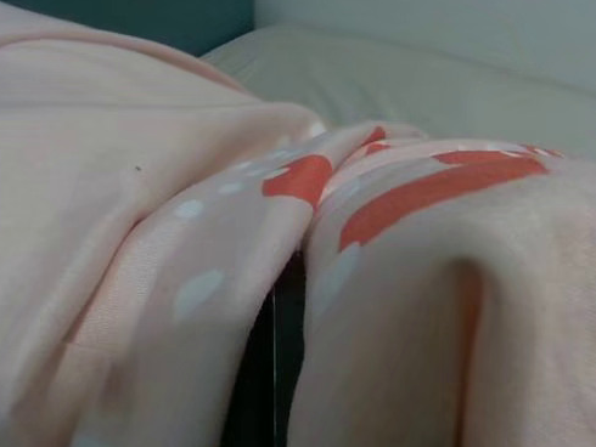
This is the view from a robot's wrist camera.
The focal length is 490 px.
Range to the spot at pixel x=219, y=290 in inches? No need to be exact. Spell it out.
three inches
Range to the spot at pixel x=371, y=41 in inches? No need to be exact. Spell it out.
thirty-four inches
Range to the spot at pixel x=89, y=272 in inches? No need to be exact. Spell it out.
three inches
Range to the spot at pixel x=305, y=292 in inches? No need to be exact. Spell it out.
three inches
Range to the spot at pixel x=169, y=239 in inches? No need to be exact. Spell it out.
three inches
